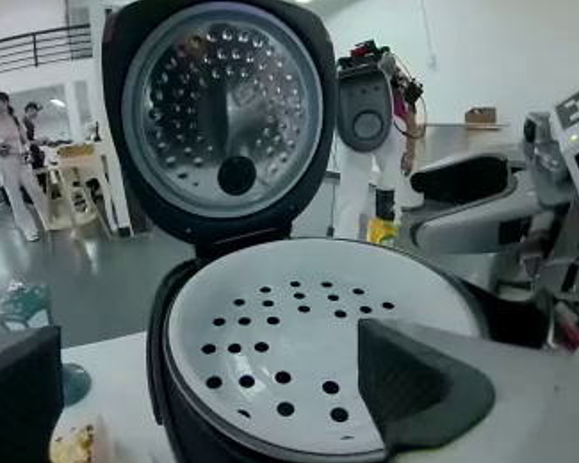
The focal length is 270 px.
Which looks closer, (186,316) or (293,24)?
(186,316)

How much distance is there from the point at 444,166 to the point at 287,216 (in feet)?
0.608

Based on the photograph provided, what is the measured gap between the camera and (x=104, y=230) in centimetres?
204.3

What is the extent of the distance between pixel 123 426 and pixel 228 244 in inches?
10.61

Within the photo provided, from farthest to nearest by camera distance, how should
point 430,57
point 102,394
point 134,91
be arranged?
point 430,57 > point 102,394 > point 134,91

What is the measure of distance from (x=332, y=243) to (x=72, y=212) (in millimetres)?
2339

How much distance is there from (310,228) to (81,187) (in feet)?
6.507

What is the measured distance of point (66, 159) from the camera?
159.4 centimetres

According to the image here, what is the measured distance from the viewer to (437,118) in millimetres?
2347

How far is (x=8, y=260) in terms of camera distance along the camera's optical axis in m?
1.495

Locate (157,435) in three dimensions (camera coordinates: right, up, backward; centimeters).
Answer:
(-13.9, -25.3, -26.0)

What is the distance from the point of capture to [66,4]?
2968mm

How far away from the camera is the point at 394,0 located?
7.093 feet

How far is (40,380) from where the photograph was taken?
0.204 feet

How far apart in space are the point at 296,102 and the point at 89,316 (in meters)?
1.512

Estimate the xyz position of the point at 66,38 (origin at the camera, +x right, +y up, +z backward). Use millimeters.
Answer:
(-4095, 3768, -3164)

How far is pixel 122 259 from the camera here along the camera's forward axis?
5.537 feet

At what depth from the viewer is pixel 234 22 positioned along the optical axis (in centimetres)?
21.9

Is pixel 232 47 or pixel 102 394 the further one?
pixel 102 394

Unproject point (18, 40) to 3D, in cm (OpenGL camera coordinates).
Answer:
(-496.9, 368.7, -260.5)

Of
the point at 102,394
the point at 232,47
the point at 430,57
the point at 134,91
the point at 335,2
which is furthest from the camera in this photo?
the point at 335,2

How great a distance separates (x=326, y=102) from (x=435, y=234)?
0.205m

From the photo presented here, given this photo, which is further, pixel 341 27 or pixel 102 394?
pixel 341 27
